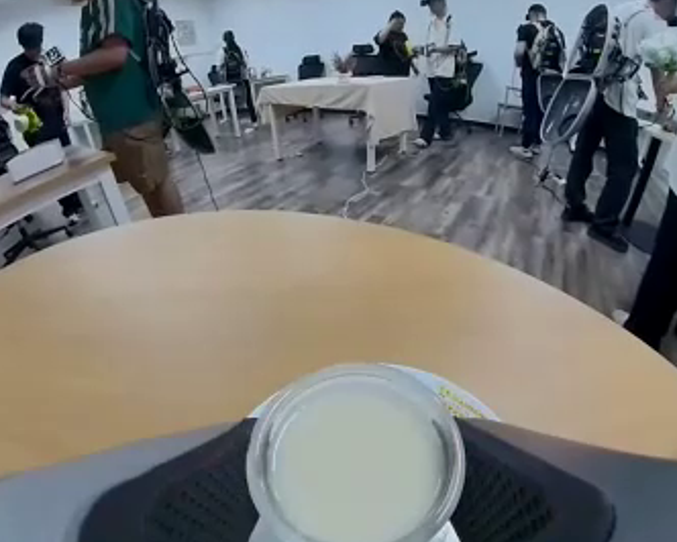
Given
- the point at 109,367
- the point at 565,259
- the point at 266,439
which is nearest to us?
the point at 266,439

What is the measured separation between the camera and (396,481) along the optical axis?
7.4cm

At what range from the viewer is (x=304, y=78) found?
472.3 cm

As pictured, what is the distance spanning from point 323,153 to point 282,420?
134.55 inches

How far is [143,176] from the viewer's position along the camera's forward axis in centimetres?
126.2

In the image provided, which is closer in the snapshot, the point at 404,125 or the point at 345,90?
the point at 345,90

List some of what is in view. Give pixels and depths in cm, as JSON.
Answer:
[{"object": "cup", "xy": [355, 465], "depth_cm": 7.7}]

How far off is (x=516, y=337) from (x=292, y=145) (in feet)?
12.45

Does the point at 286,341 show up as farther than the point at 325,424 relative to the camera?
Yes

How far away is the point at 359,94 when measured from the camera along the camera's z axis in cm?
222.5

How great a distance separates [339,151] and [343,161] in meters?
0.36

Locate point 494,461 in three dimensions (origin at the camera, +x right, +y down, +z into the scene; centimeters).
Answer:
(3.9, 4.8, 6.5)

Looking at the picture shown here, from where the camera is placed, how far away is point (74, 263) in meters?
0.33

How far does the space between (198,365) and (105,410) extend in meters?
0.07

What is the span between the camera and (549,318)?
0.21 meters

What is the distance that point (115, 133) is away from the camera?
1.12 meters

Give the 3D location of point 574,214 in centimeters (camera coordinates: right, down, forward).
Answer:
(167.0, -40.2, 184.3)

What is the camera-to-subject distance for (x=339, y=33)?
4.26 metres
